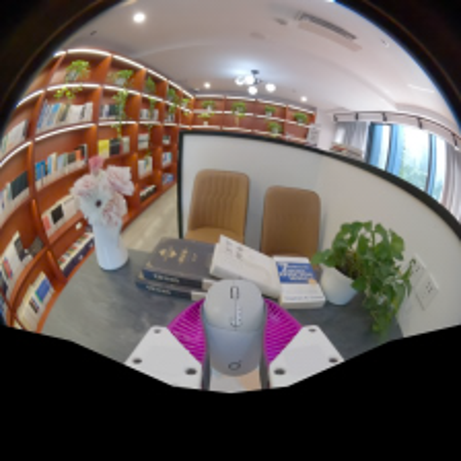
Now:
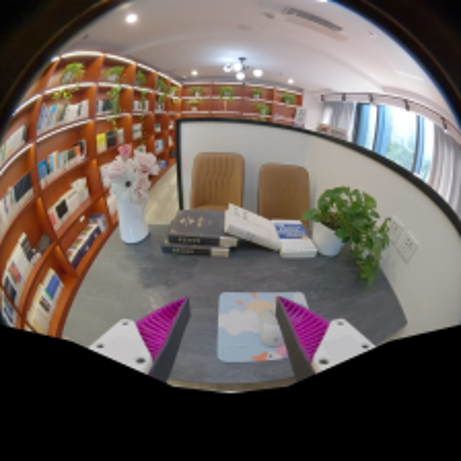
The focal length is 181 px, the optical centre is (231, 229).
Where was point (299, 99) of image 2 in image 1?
[311, 118]
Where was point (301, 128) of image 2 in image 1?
[313, 147]
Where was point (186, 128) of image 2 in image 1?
[189, 141]
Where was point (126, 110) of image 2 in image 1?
[133, 117]
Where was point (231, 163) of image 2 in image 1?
[235, 183]
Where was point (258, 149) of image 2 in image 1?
[266, 169]
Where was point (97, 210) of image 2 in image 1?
hidden
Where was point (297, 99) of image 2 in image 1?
[309, 118]
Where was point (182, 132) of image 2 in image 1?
[185, 146]
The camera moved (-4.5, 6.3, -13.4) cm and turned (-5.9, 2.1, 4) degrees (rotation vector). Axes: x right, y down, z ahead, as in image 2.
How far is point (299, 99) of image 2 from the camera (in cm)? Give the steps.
Match in image 1: (311, 118)
Lens distortion: too large to triangulate
Estimated depth ≈ 348.2 cm
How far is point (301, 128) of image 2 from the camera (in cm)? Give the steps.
Match in image 1: (313, 147)
Lens distortion: too large to triangulate
Estimated depth ≈ 127.3 cm
